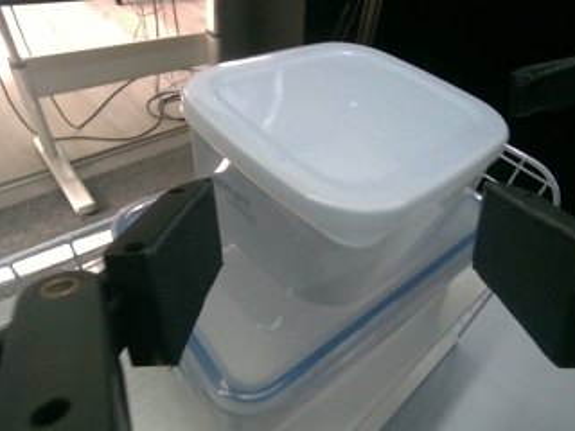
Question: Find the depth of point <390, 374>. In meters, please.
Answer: 0.219m

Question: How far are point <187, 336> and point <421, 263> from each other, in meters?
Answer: 0.136m

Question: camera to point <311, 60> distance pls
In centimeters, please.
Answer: 20.9cm

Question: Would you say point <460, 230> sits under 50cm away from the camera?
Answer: yes

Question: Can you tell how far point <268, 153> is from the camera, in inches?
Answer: 5.9in

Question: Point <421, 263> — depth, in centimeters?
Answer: 19.2cm

